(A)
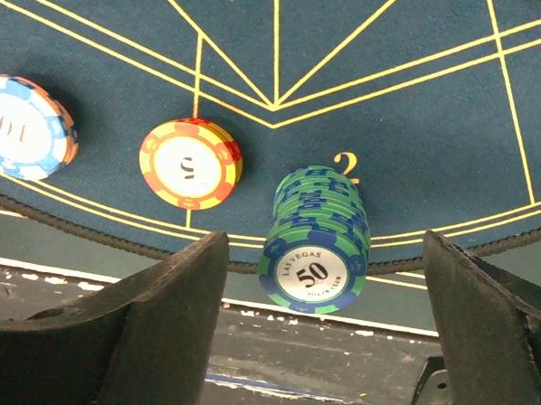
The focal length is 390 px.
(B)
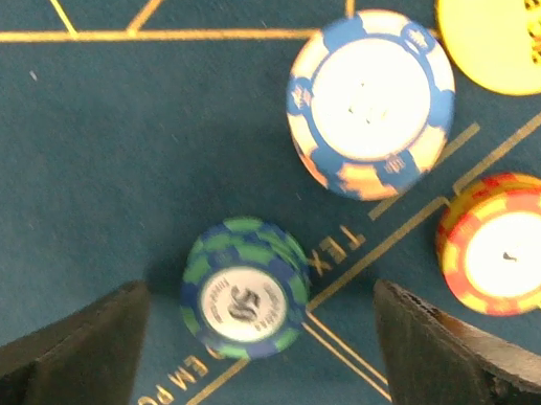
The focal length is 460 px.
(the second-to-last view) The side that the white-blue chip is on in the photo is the left.
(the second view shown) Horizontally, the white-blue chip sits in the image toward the right.
